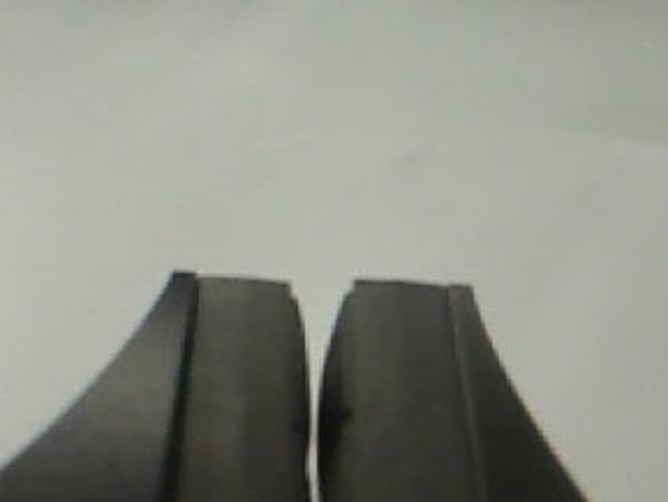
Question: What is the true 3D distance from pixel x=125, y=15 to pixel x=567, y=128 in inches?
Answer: 43.3 inches.

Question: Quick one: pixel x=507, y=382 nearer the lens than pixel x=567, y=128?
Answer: Yes.

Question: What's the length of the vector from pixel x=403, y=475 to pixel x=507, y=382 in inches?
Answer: 0.9 inches.

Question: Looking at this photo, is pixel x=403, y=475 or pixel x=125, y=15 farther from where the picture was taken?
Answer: Pixel x=125, y=15.

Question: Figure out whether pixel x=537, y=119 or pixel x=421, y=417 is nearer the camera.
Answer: Pixel x=421, y=417.

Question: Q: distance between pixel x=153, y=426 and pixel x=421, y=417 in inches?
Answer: 0.9 inches.

